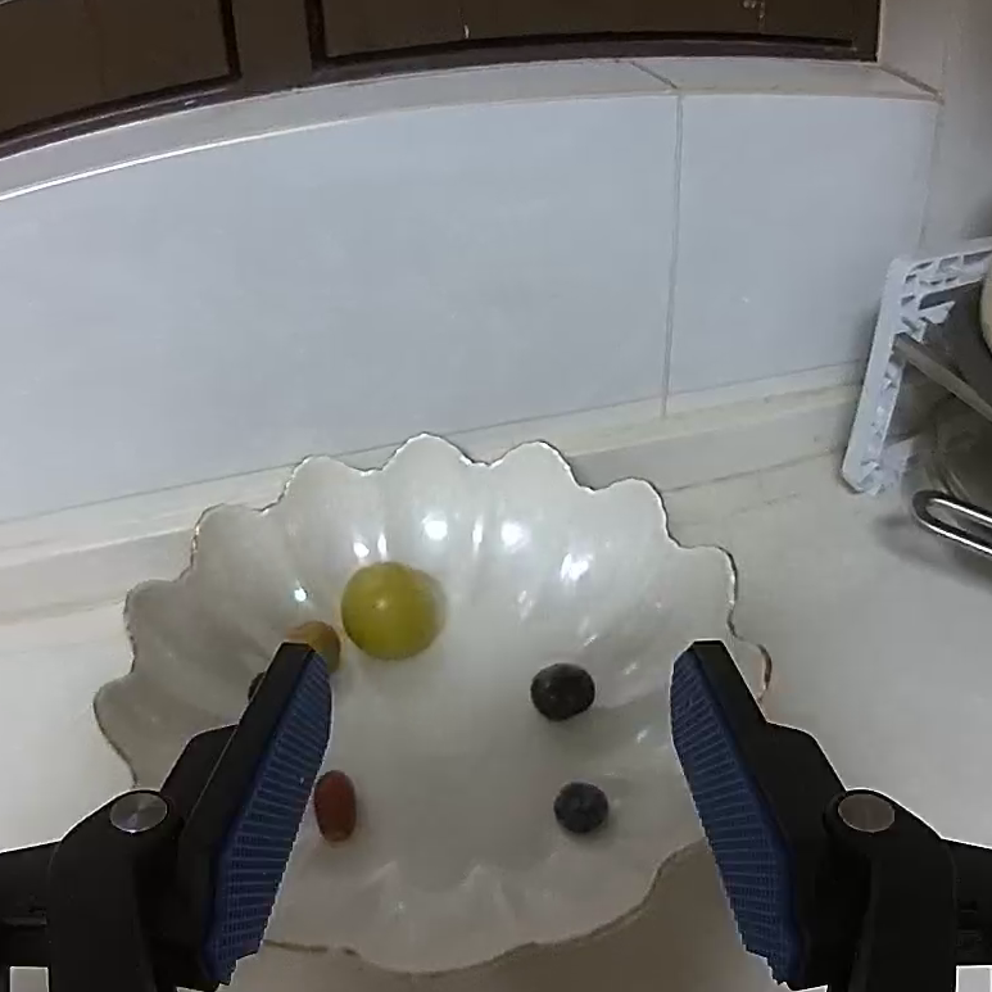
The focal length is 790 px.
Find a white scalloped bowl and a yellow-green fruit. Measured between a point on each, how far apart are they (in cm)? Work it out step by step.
White scalloped bowl: at (457, 869), depth ≈ 29.6 cm
Yellow-green fruit: at (393, 603), depth ≈ 37.5 cm
Difference across the image ≈ 10.6 cm
Depth difference = 37.5 - 29.6 = 7.9 cm
Distance = sqrt(difference across the image^2 + depth difference^2) = sqrt(10.6^2 + 7.9^2) = 13.2 cm
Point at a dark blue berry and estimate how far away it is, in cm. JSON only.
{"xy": [564, 689], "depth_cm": 34.7}
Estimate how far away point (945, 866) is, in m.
0.062
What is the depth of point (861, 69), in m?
0.432
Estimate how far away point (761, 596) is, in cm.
42.5
